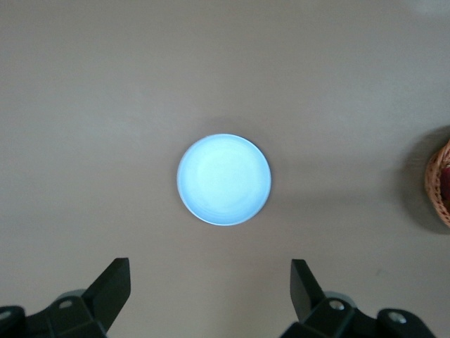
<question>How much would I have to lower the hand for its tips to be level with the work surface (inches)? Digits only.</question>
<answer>17.8</answer>
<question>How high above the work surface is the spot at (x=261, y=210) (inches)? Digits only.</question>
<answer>0.0</answer>
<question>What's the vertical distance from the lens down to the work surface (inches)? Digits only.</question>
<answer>24.0</answer>
